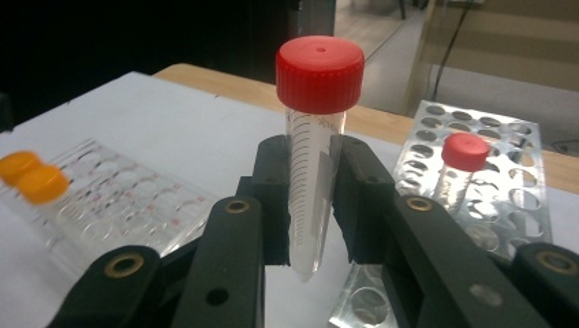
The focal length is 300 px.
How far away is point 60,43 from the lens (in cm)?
82.3

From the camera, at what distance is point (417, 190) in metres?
0.210

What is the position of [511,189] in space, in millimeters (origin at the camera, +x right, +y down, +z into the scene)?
(157, 18, 208)

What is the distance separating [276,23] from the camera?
4.528ft

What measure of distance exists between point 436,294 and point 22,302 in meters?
0.307

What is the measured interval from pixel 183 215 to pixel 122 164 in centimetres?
8.6

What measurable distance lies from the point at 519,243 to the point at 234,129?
12.71 inches

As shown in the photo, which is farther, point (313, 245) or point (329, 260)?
point (329, 260)

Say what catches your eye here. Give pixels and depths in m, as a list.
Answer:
- red-capped conical tube (316, 137): 0.074 m

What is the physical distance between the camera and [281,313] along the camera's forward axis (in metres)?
0.220

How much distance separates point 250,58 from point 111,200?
133.6 centimetres

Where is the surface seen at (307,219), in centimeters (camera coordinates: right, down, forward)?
(0.6, 1.8, 9.7)

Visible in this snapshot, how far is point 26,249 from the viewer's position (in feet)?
0.877

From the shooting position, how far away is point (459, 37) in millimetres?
1228

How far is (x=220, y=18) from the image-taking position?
1250mm

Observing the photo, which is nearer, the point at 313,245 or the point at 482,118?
the point at 313,245

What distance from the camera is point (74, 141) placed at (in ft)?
1.271

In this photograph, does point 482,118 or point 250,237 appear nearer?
point 250,237
